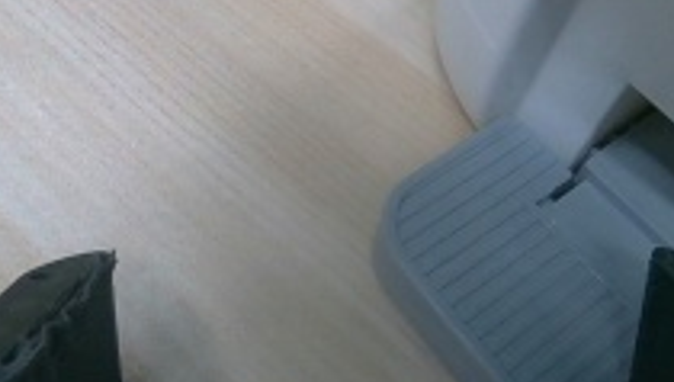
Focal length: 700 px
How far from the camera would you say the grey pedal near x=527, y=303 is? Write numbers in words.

Eleven centimetres

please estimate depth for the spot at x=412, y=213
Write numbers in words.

Twelve centimetres

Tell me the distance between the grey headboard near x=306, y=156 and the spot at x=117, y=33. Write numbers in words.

Not in view

